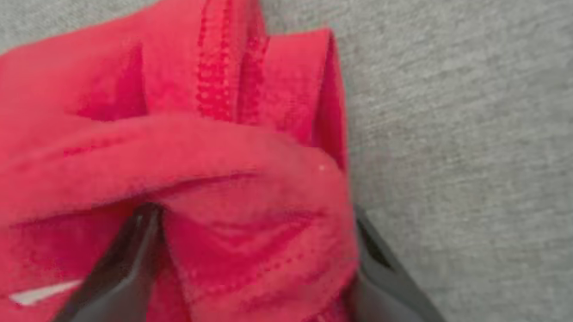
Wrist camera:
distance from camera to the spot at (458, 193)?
8.6 cm.
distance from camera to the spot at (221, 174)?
7.3 cm.
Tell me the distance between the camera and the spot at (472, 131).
8.6 cm.
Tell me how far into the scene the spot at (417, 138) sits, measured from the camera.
8.8 cm.
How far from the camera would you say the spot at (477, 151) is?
8.5 cm.
